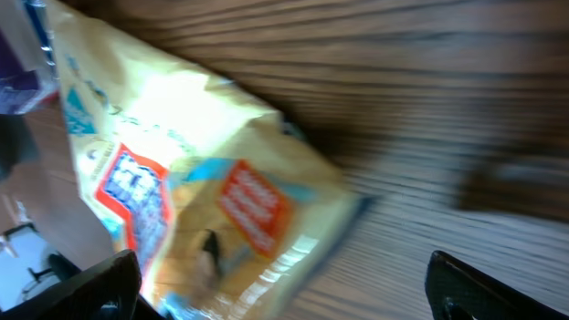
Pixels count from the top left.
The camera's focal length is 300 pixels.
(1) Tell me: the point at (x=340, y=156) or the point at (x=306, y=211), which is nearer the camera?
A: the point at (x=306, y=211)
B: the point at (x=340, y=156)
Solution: A
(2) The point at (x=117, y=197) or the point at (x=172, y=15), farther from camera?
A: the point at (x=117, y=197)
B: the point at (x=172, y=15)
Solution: A
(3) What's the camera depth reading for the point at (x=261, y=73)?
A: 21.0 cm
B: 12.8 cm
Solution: B
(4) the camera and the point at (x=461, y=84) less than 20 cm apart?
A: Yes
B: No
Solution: A
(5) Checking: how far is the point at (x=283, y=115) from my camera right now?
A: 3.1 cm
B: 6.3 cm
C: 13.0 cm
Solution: C
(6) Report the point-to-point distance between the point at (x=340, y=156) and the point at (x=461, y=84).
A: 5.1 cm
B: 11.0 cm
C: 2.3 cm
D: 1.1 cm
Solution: A
